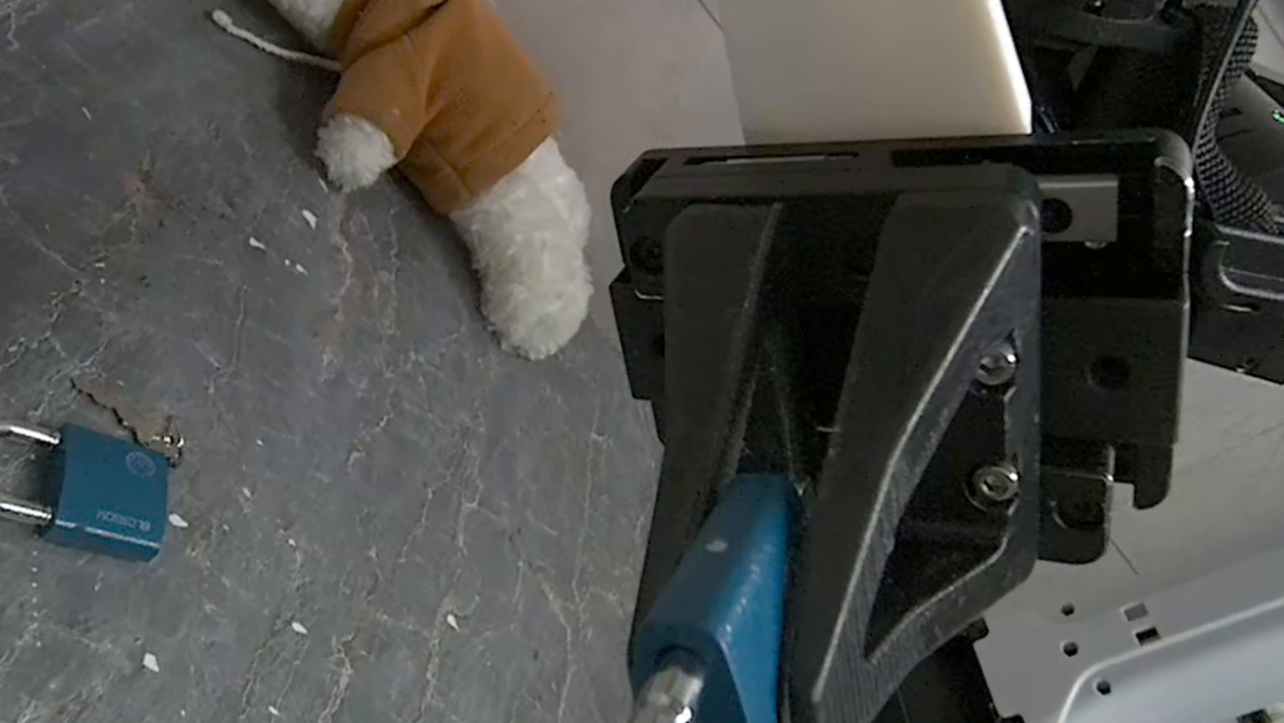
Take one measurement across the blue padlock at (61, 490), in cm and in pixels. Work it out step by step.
Actual size ≈ 3.5 cm
Endpoints: (50, 540), (76, 426)
Size in the image = √((76 − 50)² + (540 − 426)²) = 117 px
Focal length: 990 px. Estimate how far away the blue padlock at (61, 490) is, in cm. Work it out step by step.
Depth = focal length × actual size / size in the image = 990 × 3.5 / 117 = 29.6 cm
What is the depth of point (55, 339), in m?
0.352
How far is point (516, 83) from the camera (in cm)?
57.7
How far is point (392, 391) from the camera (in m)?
0.482
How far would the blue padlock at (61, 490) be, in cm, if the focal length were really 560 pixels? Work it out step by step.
Depth = focal length × actual size / size in the image = 560 × 3.5 / 117 = 16.8 cm
